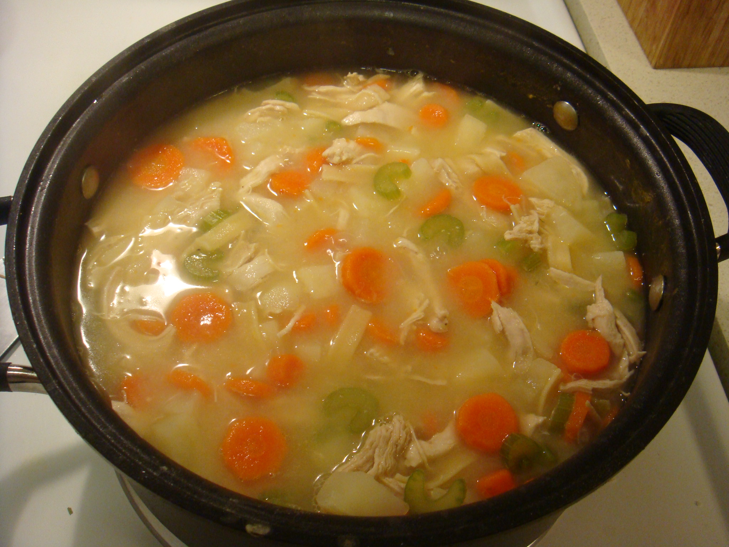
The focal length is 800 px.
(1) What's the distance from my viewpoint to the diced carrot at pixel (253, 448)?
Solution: It's roughly 13.8 inches from the lens.
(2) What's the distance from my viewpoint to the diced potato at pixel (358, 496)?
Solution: It's roughly 13.0 inches from the lens.
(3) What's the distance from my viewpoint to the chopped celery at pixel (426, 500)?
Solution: It's roughly 13.2 inches from the lens.
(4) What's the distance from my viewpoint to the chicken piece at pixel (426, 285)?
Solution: It's roughly 15.9 inches from the lens.
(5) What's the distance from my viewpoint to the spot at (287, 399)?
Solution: It's roughly 14.5 inches from the lens.
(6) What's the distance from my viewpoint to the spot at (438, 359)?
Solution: It's roughly 15.1 inches from the lens.
